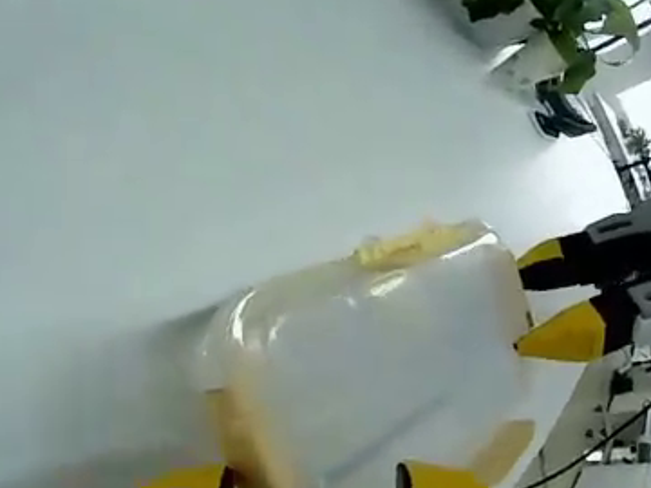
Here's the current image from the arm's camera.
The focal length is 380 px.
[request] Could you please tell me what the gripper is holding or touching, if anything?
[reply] The yellow-tipped gripper fingers appear to be touching or gripping a shiny, translucent whitish object with yellowish patches.
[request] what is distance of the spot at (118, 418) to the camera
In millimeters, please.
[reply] 132 millimetres
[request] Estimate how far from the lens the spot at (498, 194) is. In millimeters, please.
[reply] 380 millimetres
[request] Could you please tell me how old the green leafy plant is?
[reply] Sorry, the photo can't tell me that.
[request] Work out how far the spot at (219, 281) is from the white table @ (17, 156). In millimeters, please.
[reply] 123 millimetres
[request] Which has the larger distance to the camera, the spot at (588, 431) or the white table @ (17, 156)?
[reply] The spot at (588, 431)
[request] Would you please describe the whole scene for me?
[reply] A shiny, translucent whitish object with yellowish patches is on a plain white surface, with black and yellow gripper fingers around its edges. A green leafy plant and a dark object can be seen towards the top right. The right side also shows a bright area that looks like a window, along with some cluttered background and a dark cable.
